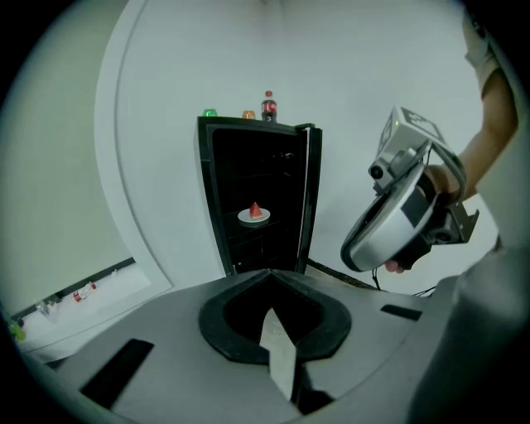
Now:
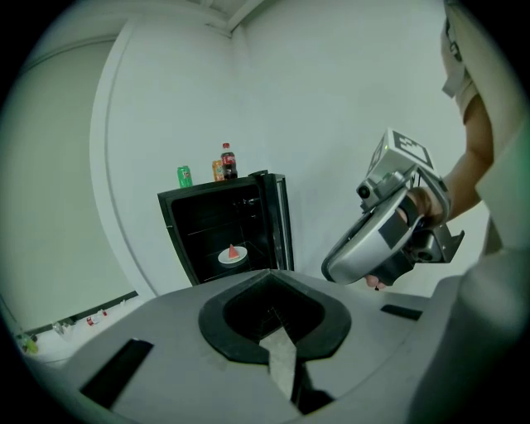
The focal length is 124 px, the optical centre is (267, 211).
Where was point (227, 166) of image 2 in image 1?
[268, 113]
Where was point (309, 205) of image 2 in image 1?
[330, 177]
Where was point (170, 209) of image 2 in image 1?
[210, 138]
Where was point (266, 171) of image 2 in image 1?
[311, 125]
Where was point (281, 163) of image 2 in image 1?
hidden
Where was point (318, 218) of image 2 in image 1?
[337, 190]
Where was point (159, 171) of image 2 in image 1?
[177, 113]
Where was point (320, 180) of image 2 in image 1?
[345, 154]
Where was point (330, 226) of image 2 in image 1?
[348, 200]
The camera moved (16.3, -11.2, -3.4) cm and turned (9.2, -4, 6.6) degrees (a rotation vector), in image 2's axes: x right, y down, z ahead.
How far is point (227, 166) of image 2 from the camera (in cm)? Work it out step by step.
In image 1: (268, 113)
Lens distortion: too large to triangulate
Estimated depth: about 49.1 cm
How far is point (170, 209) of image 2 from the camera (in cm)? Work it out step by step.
In image 1: (210, 138)
Lens distortion: too large to triangulate
Estimated depth: about 33.3 cm
